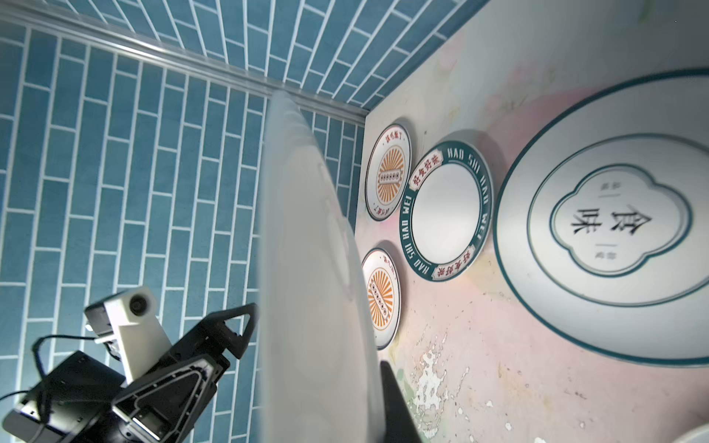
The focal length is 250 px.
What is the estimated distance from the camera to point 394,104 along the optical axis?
1.707 ft

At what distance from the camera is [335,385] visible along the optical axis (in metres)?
0.081

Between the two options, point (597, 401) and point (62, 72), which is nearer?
point (597, 401)

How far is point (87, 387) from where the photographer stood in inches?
9.41

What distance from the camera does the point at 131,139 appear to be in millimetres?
504

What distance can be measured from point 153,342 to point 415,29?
526 millimetres

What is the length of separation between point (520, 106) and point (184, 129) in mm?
618

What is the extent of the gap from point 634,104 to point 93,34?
2.602ft

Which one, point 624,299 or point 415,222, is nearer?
point 624,299

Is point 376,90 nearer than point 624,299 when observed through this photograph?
No

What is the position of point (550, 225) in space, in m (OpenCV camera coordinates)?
(0.174, -0.002, 0.225)

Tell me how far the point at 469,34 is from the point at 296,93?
404 millimetres

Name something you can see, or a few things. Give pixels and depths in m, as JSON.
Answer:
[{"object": "quatrefoil plate", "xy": [614, 219], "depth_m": 0.186}]

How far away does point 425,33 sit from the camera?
405 millimetres

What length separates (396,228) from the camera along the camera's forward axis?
0.470m

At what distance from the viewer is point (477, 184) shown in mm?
302

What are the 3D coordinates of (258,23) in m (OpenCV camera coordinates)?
(-0.169, -0.326, 0.424)

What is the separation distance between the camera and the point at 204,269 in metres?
0.563
